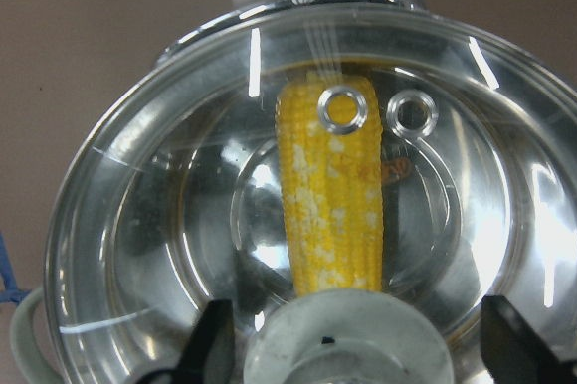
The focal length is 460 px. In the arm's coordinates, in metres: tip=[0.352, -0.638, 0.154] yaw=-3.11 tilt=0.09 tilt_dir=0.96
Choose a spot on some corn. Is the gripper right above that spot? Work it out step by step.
Corn: pixel (330, 172)
Where the gripper would land: (354, 311)
Error right in the image: about -0.010 m
Error up in the image: about 0.036 m
Image right, in the arm's axes = (cos(yaw), sin(yaw)) = (cos(-3.11), sin(-3.11)) = (-1.000, -0.032)
Image up, in the arm's axes = (-sin(yaw), cos(yaw)) = (0.032, -1.000)
Move = error right * image right + error up * image up = -0.010 * (-1.000, -0.032) + 0.036 * (0.032, -1.000) = (0.011, -0.036) m
New position = tip + move = (0.352, -0.638) + (0.011, -0.036) = (0.363, -0.674) m
Length of the move = sqrt(0.011^2 + (-0.036)^2) = 0.038 m
Lined up (within 0.02 m)? 0.038 >= 0.02, so no
